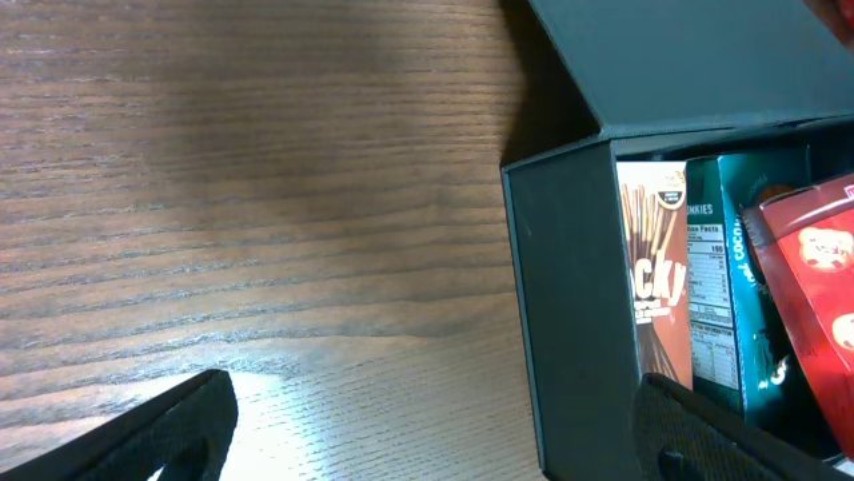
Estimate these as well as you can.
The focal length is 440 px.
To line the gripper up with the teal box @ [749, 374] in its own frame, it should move 17.9cm right and 10.1cm down.
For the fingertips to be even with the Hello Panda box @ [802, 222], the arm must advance 12.9cm.
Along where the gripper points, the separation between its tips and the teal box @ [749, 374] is 11.3cm.
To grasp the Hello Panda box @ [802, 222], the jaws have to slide right.
